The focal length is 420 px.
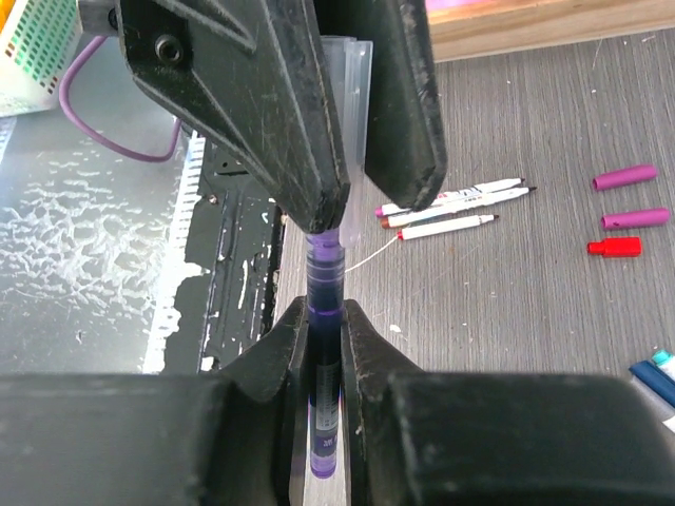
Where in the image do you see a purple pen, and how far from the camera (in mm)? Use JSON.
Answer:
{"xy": [325, 284], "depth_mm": 103}

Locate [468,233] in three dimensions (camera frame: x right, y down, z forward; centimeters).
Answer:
(11.9, -2.1, 36.0)

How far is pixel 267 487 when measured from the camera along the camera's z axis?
0.061 meters

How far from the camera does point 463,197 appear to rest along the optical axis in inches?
14.28

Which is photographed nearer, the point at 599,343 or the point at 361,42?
the point at 361,42

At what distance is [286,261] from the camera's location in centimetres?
40.8

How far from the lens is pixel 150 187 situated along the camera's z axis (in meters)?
0.494

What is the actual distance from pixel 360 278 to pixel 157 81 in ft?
0.944

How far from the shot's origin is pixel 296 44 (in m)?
0.071

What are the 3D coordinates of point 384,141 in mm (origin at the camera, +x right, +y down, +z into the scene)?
(12, -26, 92)

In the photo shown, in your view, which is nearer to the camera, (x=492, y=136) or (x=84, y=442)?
(x=84, y=442)

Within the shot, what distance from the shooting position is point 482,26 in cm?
38.1

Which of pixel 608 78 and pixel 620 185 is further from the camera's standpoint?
pixel 608 78

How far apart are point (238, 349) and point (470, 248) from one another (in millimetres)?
231

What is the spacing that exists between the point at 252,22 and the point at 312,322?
7.0 cm

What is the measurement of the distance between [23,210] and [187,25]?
1.925ft

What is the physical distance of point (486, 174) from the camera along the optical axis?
0.372 metres

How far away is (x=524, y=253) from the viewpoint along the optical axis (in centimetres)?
34.0
